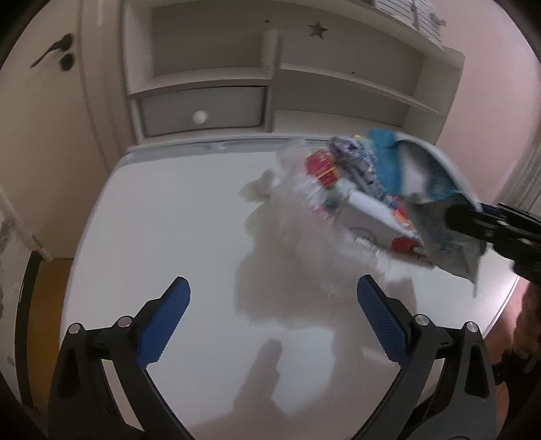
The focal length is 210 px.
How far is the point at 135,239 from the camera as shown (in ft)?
0.598

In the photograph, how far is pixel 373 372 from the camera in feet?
0.391

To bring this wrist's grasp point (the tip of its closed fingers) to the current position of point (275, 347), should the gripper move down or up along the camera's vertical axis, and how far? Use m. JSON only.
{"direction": "down", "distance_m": 0.060}

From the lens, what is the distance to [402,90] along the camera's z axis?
17.27 inches

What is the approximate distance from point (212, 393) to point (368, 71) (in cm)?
65.8

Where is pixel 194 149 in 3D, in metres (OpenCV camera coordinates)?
(-0.123, -0.112, 0.302)

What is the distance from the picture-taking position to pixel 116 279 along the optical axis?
150mm

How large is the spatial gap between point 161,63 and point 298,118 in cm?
33.9

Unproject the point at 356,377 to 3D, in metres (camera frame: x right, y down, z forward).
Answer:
(0.066, 0.123, 0.117)

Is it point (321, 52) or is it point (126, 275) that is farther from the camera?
point (321, 52)

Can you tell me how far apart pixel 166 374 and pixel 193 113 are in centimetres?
36.7

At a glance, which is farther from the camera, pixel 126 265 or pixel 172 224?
pixel 172 224

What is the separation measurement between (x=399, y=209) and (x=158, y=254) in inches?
10.32

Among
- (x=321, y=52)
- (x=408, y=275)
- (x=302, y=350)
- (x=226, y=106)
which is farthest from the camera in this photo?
(x=321, y=52)

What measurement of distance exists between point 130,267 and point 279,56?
1.139ft

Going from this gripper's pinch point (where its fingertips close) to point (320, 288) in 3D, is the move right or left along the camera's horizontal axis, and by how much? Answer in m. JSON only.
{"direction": "right", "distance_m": 0.043}

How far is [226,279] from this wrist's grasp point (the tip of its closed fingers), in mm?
56

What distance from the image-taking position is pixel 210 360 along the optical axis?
0.122 metres

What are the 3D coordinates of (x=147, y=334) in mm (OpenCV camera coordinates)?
(-47, 43, 59)

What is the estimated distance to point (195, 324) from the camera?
0.139 meters

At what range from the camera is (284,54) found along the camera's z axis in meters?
0.353

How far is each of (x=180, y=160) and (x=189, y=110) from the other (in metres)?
0.106

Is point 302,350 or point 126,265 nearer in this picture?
point 302,350

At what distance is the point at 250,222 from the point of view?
21.4 cm

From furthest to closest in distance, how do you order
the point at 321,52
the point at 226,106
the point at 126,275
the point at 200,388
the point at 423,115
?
the point at 423,115 → the point at 321,52 → the point at 226,106 → the point at 126,275 → the point at 200,388

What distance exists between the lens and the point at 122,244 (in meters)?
0.175

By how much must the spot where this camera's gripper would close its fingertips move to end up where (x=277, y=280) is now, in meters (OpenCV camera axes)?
(0.005, 0.017, 0.042)
